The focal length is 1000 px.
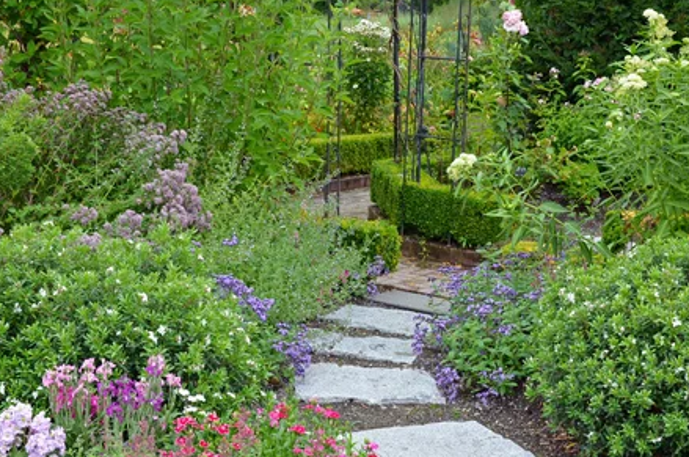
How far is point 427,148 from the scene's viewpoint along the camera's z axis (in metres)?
8.44

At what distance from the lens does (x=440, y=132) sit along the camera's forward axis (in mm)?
8477

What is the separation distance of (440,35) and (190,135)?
6.28 metres

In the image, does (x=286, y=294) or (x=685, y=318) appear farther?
(x=286, y=294)

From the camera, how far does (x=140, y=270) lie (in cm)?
419

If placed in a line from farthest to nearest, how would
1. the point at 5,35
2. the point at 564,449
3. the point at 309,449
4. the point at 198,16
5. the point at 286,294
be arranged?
the point at 5,35
the point at 198,16
the point at 286,294
the point at 564,449
the point at 309,449

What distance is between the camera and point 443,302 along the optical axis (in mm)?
6085

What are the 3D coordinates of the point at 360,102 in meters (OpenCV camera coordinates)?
(0.18, -1.43, 11.39)

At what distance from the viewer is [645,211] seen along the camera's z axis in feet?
15.4

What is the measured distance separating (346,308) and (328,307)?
20cm

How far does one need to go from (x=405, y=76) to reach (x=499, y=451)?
19.5 feet

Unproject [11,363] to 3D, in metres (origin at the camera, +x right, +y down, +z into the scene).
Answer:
(-1.17, 0.48, 3.56)

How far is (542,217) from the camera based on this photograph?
15.8 ft

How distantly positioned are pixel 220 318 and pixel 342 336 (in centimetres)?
154

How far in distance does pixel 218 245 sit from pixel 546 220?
165cm

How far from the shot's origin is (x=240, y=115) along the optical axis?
634 cm

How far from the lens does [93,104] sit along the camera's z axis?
5.67 m

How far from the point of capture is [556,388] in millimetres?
3864

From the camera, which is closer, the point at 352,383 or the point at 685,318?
the point at 685,318

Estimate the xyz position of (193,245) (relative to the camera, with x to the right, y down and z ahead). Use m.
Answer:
(-0.71, 0.08, 4.76)

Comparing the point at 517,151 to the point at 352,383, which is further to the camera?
the point at 517,151

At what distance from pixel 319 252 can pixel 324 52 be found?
204 cm

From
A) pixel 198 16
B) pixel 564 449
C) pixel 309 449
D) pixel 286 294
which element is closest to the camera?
pixel 309 449
